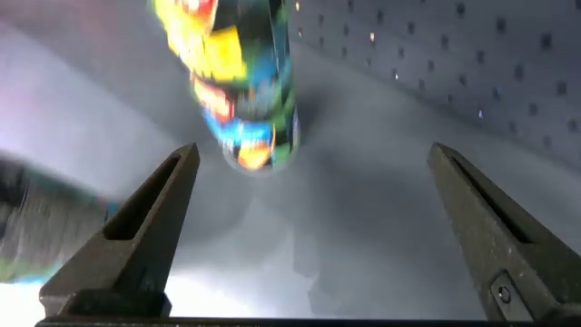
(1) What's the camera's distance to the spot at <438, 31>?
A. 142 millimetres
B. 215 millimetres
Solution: B.
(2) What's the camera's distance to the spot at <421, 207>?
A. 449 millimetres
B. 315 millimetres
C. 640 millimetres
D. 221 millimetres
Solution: D.
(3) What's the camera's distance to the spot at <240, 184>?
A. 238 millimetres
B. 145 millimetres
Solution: A.
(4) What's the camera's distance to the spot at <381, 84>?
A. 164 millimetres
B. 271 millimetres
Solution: B.
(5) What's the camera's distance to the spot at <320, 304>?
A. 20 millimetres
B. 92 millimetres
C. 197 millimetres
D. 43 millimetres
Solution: C.
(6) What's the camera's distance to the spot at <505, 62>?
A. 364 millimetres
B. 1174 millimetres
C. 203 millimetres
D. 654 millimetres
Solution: C.
